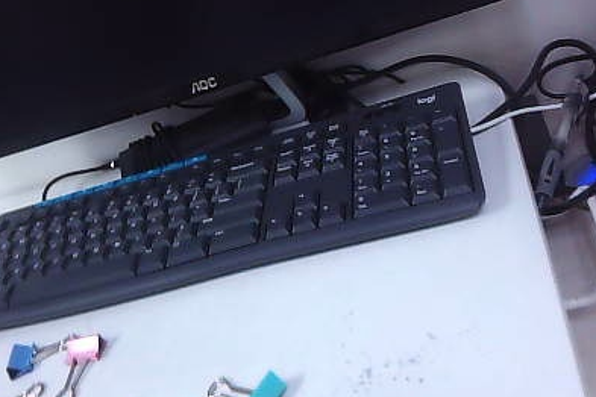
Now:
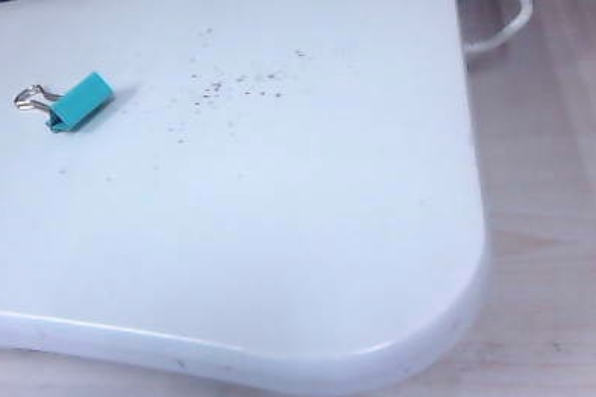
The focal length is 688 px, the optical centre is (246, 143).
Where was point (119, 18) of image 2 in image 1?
[274, 304]
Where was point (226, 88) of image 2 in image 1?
[376, 374]
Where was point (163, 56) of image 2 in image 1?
[317, 342]
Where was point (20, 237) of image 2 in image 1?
out of view
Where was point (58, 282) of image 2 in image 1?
out of view
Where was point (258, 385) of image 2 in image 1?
out of view
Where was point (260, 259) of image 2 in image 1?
out of view
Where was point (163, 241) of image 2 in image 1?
out of view
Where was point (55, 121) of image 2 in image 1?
out of view
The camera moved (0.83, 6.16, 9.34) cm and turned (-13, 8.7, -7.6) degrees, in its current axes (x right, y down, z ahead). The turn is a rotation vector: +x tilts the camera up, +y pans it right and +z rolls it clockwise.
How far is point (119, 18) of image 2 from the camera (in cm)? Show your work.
Match in image 1: (274, 304)
Lens distortion: small
Without the rotation = (274, 304) rotated by (13, -8.7, 7.6) degrees = (159, 141)
Shift in y = 141 - 18 = 123 px
Pixels from centre = 141 - 143 = -2 px
Depth = (focal length * move down - pixels from centre * move ahead) / shift = (688 * 6.16 - (-2) * 9.34) / 123 = (4238.08 - (-18.68)) / 123 = 4256.76 / 123 = 34.6 cm
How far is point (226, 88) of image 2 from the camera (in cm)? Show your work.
Match in image 1: (376, 374)
Lens distortion: small
Without the rotation = (376, 374) rotated by (13, -8.7, 7.6) degrees = (247, 215)
Shift in y = 215 - 88 = 127 px
Pixels from centre = 215 - 143 = 72 px
Depth = (focal length * move down - pixels from centre * move ahead) / shift = (688 * 6.16 - 72 * 9.34) / 127 = (4238.08 - 672.48) / 127 = 3565.6 / 127 = 28.1 cm
